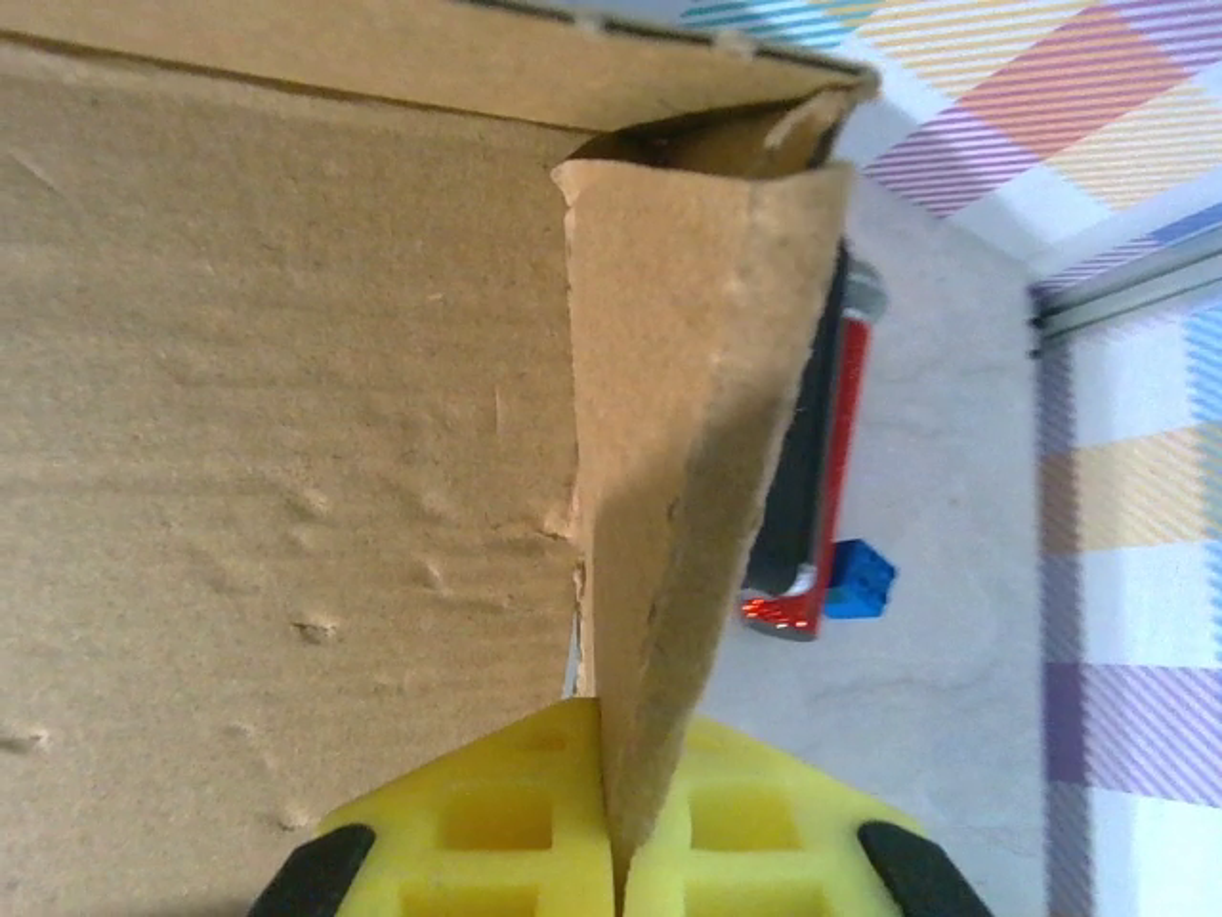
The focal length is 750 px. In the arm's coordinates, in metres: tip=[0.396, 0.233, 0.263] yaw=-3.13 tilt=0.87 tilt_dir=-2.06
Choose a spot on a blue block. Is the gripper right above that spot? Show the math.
Blue block: at (860, 587)
Where the gripper would land: (313, 695)
Error right in the image: about 0.264 m
Error up in the image: about 0.049 m
Image right, in the arm's axes = (cos(yaw), sin(yaw)) = (cos(-3.13), sin(-3.13)) = (-1.000, -0.012)
Image up, in the arm's axes = (-sin(yaw), cos(yaw)) = (0.012, -1.000)
Move = error right * image right + error up * image up = 0.264 * (-1.000, -0.012) + 0.049 * (0.012, -1.000) = (-0.263, -0.052) m
New position = tip + move = (0.396, 0.233) + (-0.263, -0.052) = (0.133, 0.181) m
Length of the move = sqrt((-0.263)^2 + (-0.052)^2) = 0.268 m
Lined up (within 0.02 m)? 0.268 >= 0.02, so no
